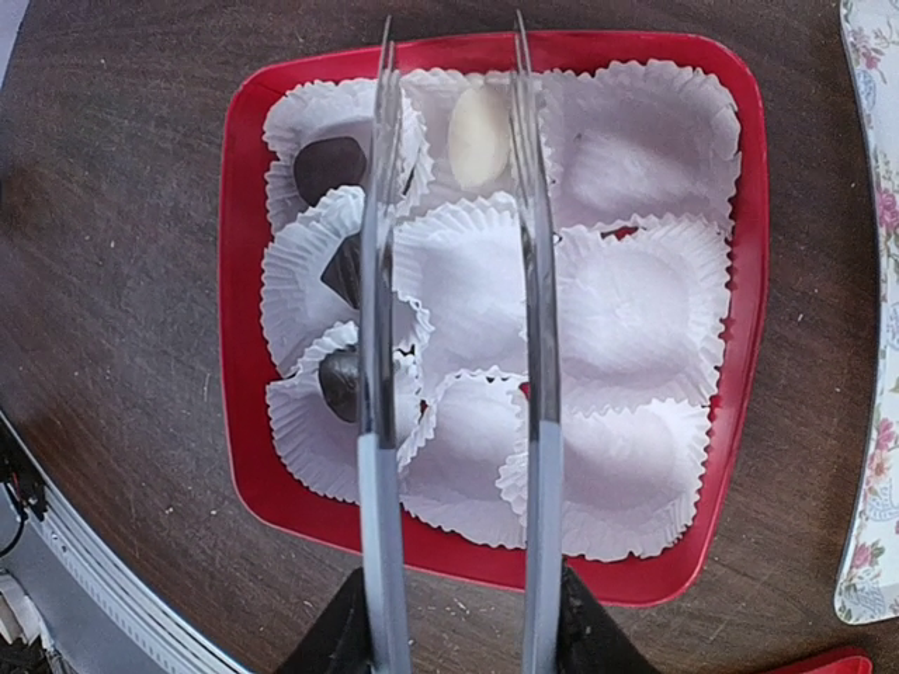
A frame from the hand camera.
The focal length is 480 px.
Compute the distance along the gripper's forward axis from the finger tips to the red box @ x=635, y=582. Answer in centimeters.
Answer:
3.7 cm
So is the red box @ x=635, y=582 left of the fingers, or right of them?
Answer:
right
